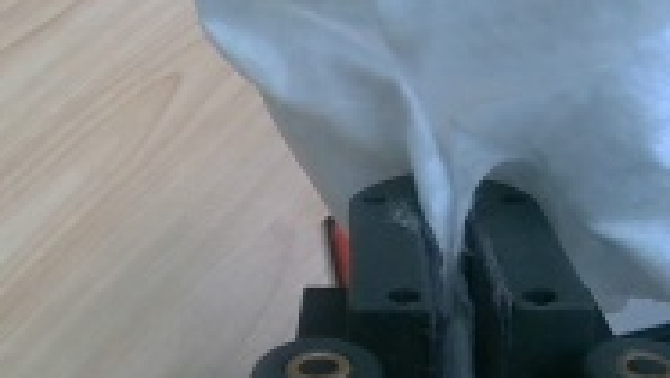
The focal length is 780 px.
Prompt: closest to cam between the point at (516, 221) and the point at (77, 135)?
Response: the point at (516, 221)

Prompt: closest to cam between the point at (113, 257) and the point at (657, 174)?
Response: the point at (657, 174)

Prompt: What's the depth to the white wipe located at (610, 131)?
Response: roughly 3.4 in

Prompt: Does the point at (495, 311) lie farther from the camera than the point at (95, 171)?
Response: no

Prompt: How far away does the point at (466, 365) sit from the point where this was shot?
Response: roughly 3.5 in

